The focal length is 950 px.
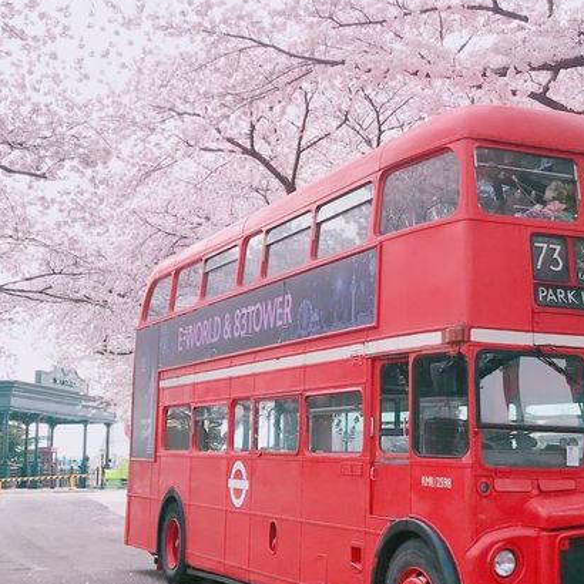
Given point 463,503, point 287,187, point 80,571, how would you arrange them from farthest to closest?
point 287,187, point 80,571, point 463,503

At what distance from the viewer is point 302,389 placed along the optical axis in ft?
28.5

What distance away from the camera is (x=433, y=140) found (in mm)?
7298

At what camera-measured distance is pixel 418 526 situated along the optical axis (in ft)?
22.1

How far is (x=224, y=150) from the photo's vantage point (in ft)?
62.9

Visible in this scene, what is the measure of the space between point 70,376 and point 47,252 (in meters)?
26.6

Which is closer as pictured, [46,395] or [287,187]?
[287,187]

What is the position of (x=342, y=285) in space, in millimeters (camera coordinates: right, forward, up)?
(435, 8166, 54)

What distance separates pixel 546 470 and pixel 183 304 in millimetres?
6469

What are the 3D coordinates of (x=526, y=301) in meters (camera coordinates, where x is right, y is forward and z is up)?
(1.66, 6.69, -0.07)

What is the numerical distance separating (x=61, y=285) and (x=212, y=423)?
12992mm

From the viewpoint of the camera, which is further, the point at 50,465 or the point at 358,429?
the point at 50,465

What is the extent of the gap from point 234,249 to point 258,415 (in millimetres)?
2091

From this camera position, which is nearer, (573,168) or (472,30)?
(573,168)

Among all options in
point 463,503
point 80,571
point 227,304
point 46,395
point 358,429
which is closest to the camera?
point 463,503

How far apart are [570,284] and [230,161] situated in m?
14.7

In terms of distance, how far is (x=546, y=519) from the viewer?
6158 millimetres

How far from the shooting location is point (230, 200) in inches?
869

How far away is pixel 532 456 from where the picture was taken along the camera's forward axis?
658 cm

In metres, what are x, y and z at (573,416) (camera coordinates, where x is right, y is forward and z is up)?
(2.02, 6.69, -0.89)

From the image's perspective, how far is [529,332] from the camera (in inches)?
261

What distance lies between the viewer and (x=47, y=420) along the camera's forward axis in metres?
45.9

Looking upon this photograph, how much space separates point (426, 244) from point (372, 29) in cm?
753
